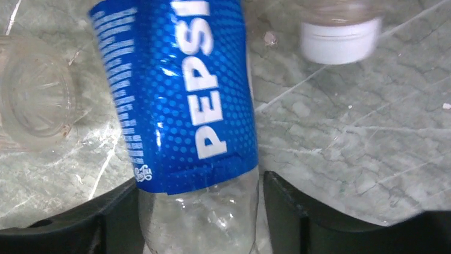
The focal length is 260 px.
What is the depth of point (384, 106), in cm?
13.6
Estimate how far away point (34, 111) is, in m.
0.12
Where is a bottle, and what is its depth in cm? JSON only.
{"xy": [172, 41], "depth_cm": 9.0}
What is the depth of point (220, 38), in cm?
9.6
